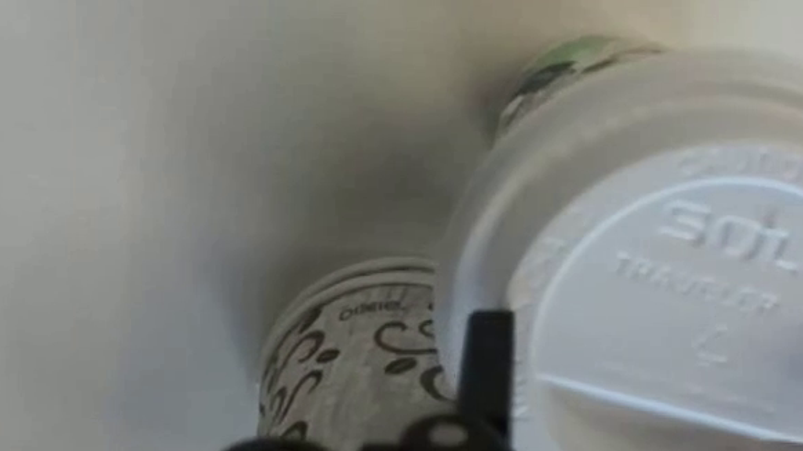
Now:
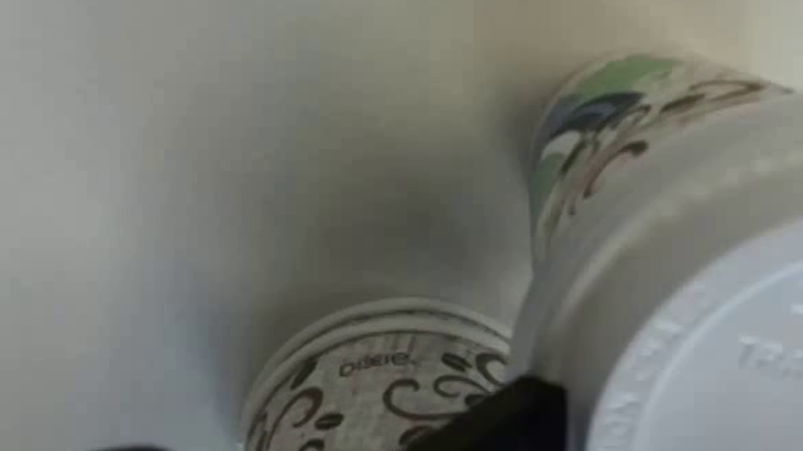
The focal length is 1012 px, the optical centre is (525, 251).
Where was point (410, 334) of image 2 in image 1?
[402, 286]
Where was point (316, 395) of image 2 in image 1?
[319, 336]
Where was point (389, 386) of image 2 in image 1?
[380, 327]
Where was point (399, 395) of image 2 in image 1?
[388, 334]
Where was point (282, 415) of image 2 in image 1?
[290, 355]
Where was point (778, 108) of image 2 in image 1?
[658, 64]
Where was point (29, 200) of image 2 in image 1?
[76, 170]
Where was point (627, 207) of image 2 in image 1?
[527, 144]
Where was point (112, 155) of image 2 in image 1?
[145, 130]
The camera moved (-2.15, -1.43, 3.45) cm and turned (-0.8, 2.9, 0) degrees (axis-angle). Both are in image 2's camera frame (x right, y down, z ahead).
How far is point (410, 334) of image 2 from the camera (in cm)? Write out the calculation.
Same point in image 1: (402, 286)
Lens distortion: small
Without the rotation = (402, 286) rotated by (0.8, -2.9, 0) degrees = (350, 272)
Disparity in y = 272 - 334 = -62 px
Pixels from centre = 272 - 251 = 21 px
Depth = (focal length * move down - pixels from centre * move ahead) / disparity = (1012 * (-1.43) - 21 * 3.45) / (-62) = (-1447.16 - 72.45) / (-62) = -1519.61 / (-62) = 24.5 cm
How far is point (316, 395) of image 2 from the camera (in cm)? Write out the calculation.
Same point in image 1: (319, 336)
Lens distortion: small
Without the rotation = (319, 336) rotated by (0.8, -2.9, 0) degrees = (265, 323)
Disparity in y = 323 - 395 = -72 px
Pixels from centre = 323 - 251 = 72 px
Depth = (focal length * move down - pixels from centre * move ahead) / disparity = (1012 * (-1.43) - 72 * 3.45) / (-72) = (-1447.16 - 248.4) / (-72) = -1695.56 / (-72) = 23.5 cm
